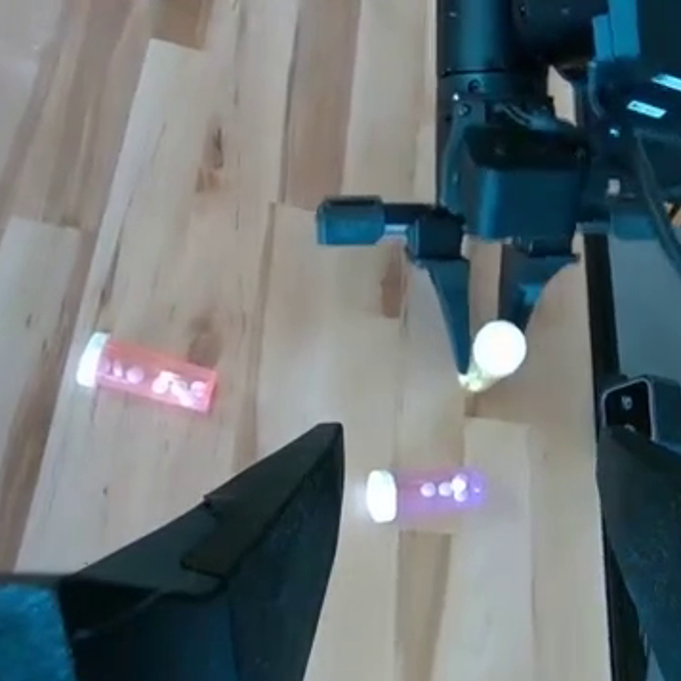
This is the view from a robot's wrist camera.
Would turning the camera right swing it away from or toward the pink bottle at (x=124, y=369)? Away from.
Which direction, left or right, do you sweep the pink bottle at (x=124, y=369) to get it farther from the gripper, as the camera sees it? Left.
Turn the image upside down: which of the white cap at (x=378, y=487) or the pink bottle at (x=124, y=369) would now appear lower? The pink bottle.
